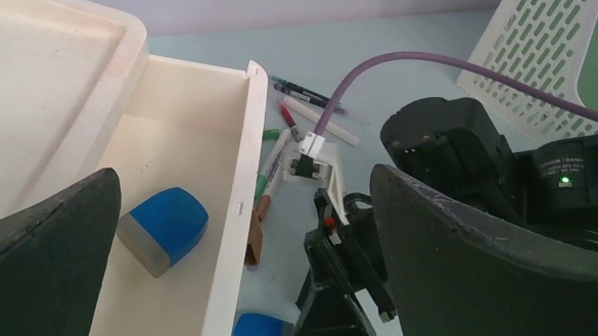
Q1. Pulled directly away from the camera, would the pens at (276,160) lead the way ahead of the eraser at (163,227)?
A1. yes

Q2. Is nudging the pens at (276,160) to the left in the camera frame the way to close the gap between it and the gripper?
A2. yes

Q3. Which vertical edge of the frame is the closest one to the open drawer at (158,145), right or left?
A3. left

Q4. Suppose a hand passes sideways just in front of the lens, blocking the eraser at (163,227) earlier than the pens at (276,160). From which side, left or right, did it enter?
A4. left

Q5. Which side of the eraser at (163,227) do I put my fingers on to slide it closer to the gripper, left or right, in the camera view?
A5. left

